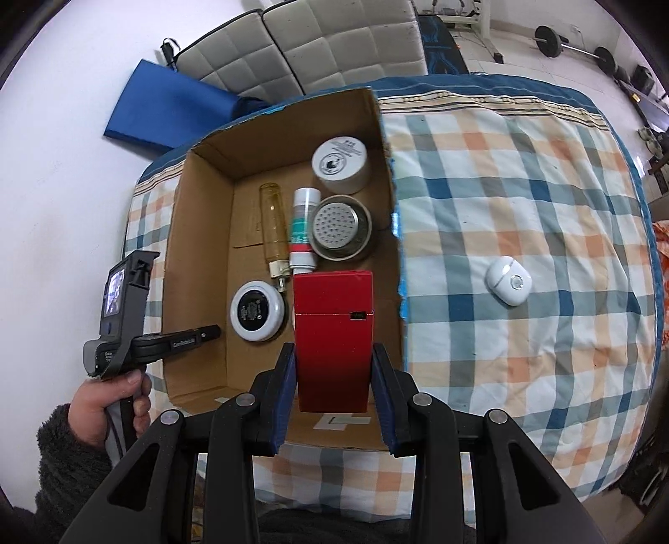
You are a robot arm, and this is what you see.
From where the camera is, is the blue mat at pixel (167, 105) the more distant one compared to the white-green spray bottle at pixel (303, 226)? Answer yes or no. Yes.
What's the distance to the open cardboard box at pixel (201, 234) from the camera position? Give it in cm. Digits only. 31.3
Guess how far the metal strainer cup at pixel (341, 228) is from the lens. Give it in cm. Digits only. 25.6
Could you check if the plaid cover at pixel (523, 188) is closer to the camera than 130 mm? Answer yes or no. No.
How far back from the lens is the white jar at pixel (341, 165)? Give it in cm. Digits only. 28.3
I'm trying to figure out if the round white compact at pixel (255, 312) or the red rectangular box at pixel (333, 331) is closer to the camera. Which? red rectangular box
